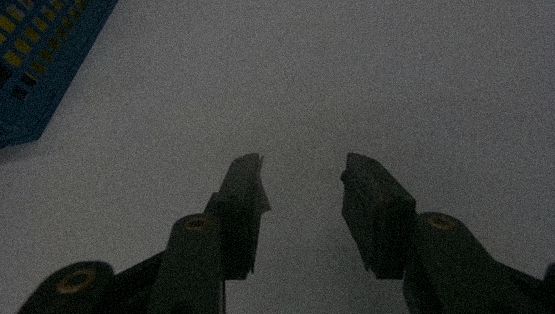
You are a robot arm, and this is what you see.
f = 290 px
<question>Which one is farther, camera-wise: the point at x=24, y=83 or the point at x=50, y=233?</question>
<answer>point at x=24, y=83</answer>
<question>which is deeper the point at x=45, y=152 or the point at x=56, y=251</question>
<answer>point at x=45, y=152</answer>
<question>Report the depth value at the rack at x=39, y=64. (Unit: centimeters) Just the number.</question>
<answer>27.6</answer>
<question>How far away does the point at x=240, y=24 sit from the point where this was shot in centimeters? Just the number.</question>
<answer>24.6</answer>
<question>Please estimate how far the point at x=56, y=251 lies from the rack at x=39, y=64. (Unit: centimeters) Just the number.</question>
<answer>19.9</answer>
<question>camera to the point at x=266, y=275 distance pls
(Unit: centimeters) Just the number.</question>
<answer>13.0</answer>
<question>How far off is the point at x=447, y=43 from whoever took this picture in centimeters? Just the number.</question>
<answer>16.2</answer>
